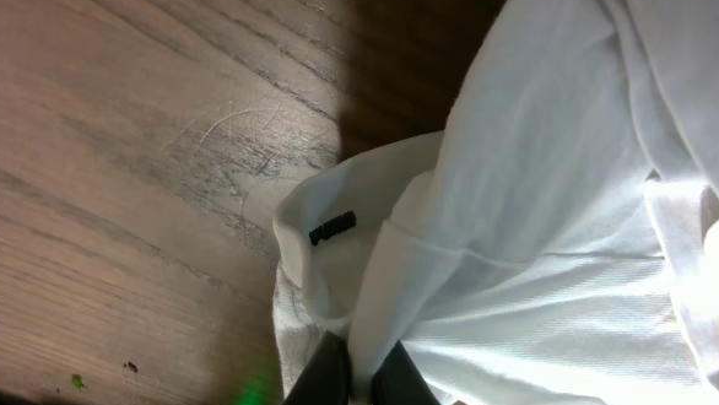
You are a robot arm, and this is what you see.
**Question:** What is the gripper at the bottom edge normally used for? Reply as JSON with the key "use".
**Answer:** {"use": "grasping and holding objects"}

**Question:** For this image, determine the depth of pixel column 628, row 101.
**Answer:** Roughly 114 mm.

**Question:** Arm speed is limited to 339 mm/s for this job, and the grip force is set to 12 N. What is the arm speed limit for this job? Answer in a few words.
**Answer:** 339 mm/s

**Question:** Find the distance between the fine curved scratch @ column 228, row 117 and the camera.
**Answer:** Roughly 123 mm.

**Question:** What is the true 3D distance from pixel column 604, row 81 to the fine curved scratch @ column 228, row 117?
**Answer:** Roughly 111 mm.

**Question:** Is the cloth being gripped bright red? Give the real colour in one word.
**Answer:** White

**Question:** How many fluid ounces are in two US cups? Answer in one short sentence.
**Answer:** Two US cups hold 16 US fluid ounces.

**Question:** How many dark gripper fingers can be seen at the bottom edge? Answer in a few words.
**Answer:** Two gripper fingers

